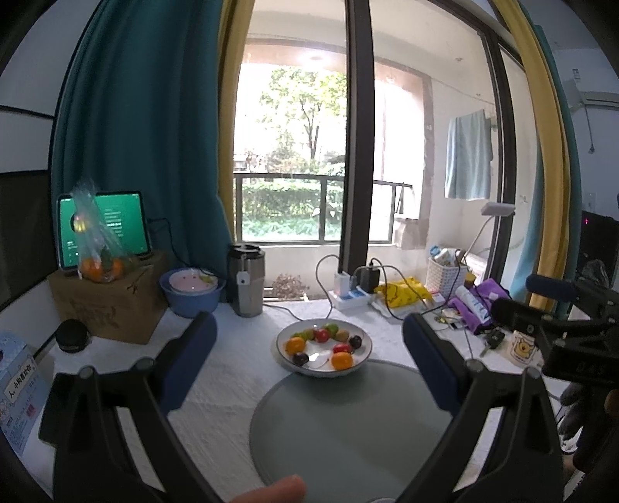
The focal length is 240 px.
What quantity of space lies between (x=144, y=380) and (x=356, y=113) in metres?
0.72

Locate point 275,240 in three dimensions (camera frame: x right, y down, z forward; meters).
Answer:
(-0.290, -0.088, 2.152)

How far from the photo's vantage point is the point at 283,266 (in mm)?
2057

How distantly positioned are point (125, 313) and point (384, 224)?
2343 mm

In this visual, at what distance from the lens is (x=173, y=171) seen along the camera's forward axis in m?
0.51

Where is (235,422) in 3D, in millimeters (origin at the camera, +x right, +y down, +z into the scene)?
(-100, 241, 254)

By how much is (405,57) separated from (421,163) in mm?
1030

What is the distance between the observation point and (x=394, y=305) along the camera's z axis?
0.55 m

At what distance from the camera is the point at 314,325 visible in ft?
1.62

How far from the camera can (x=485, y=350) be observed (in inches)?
14.58

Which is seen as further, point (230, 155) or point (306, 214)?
point (306, 214)

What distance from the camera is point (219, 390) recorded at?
310 millimetres

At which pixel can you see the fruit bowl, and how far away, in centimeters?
[324, 350], 42.7 centimeters

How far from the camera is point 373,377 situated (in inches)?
13.99

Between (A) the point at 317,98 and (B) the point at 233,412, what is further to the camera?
(A) the point at 317,98

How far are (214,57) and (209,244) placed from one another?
434 mm

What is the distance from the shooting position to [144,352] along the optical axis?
13.75 inches
